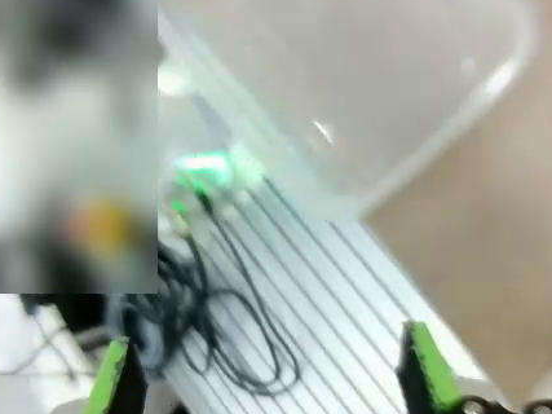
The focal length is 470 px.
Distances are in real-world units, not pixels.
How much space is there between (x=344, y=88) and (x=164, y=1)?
26.4 centimetres

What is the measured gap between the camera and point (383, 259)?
0.56m

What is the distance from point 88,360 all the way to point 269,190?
41.8cm

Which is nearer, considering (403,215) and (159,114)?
(403,215)

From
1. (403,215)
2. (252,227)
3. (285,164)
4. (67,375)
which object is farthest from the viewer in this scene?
(67,375)

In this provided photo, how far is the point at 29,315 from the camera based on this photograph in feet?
2.50

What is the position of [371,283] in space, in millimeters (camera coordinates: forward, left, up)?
(564, -118, -93)

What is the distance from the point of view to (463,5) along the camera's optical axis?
35.1cm

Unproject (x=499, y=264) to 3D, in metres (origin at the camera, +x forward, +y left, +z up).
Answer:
(0.349, -0.180, -0.044)

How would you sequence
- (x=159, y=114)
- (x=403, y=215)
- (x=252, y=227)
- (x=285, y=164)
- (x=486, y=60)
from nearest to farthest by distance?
(x=486, y=60) < (x=403, y=215) < (x=285, y=164) < (x=159, y=114) < (x=252, y=227)

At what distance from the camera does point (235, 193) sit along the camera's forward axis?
64.6cm

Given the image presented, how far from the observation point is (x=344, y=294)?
582 millimetres

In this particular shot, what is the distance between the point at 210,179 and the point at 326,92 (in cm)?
25.8

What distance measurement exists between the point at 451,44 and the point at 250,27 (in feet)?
0.67

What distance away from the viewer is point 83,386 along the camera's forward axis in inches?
27.79

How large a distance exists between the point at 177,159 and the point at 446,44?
0.34 m

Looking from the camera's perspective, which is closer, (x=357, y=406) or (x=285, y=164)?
(x=285, y=164)

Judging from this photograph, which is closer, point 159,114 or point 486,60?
point 486,60

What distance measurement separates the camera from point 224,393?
686 millimetres

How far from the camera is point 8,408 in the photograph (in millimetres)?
576

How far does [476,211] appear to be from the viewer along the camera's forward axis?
358mm

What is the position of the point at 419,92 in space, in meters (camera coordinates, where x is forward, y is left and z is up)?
(0.377, -0.121, 0.096)

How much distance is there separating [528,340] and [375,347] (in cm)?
25.0
